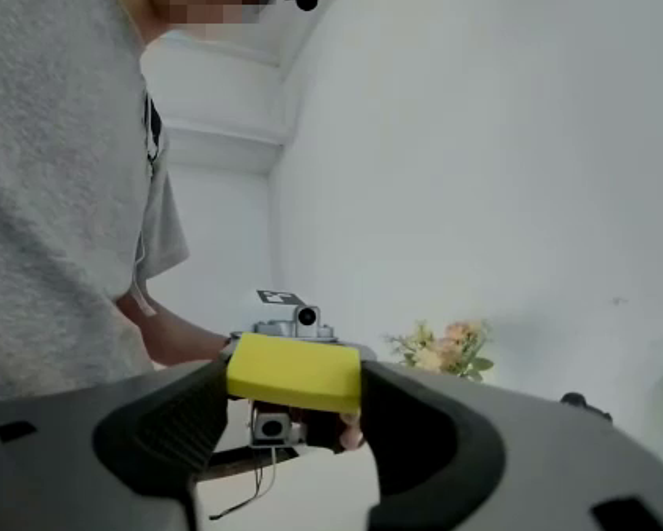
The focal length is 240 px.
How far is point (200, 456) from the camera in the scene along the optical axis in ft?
0.213

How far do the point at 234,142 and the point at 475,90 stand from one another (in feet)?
4.132

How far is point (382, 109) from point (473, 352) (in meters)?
0.728

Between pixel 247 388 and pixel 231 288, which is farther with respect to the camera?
pixel 231 288

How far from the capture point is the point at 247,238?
60.70 inches

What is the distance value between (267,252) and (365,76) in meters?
1.213

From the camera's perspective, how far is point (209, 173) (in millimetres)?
1433

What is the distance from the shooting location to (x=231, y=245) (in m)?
1.485

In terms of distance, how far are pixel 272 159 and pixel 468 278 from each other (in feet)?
4.486

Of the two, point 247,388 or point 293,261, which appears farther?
point 293,261

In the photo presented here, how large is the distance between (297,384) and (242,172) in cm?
170.2

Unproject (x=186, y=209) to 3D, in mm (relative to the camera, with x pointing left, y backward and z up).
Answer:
(953, -1348, 363)

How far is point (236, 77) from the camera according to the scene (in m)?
1.332

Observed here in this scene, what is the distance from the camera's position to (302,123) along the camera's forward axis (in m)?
1.114

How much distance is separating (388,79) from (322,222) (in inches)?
23.87

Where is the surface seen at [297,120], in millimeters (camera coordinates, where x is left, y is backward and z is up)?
(167, -1155, 800)

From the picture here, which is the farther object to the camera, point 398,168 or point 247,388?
point 398,168

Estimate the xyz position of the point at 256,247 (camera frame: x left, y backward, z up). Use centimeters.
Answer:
(51.1, -156.5, 12.2)

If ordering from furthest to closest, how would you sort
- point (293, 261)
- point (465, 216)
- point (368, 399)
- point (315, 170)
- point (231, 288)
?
point (231, 288)
point (293, 261)
point (315, 170)
point (465, 216)
point (368, 399)

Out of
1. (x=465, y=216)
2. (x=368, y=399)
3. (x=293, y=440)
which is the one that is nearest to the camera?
(x=368, y=399)

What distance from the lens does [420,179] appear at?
617 millimetres

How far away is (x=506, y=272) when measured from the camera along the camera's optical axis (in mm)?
460

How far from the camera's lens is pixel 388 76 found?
2.099 ft
